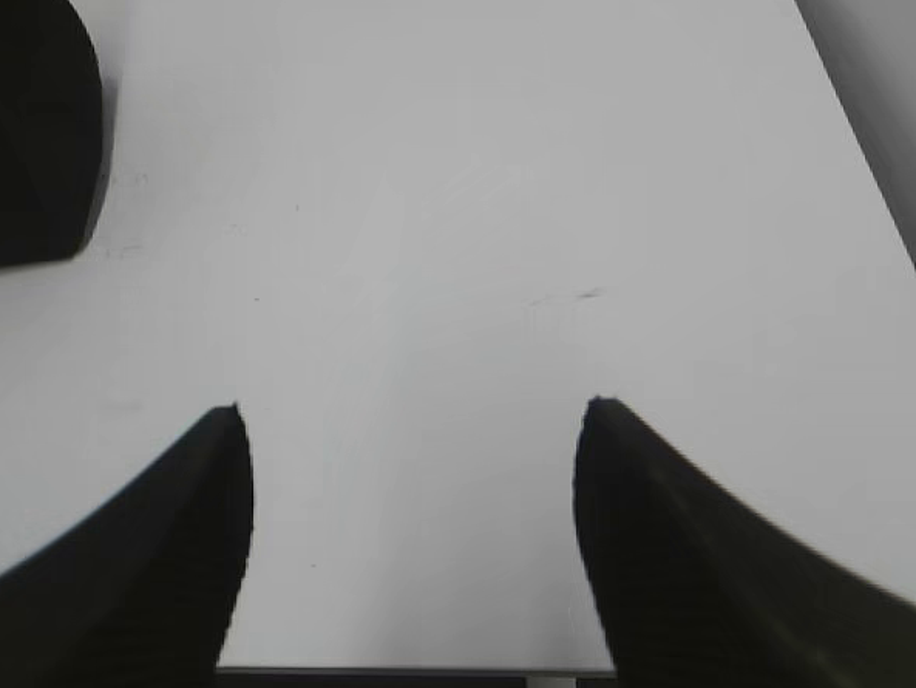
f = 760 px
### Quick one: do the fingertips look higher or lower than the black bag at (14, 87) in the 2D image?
lower

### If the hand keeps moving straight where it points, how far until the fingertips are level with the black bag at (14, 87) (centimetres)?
28.5 cm

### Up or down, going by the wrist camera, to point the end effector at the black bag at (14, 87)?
up

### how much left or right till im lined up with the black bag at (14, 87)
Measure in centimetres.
left 18.9 cm

